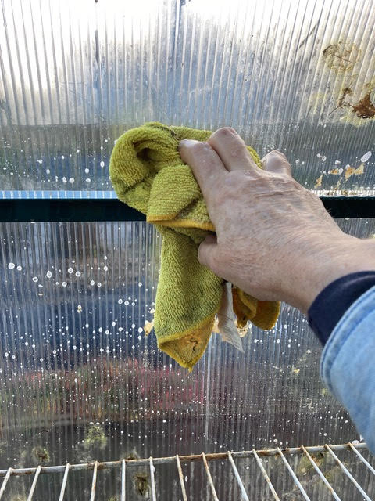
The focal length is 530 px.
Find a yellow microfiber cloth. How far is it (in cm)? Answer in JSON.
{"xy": [182, 237], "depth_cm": 54.0}
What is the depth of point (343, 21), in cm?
64.3
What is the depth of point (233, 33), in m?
0.637
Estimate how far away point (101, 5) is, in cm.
60.7
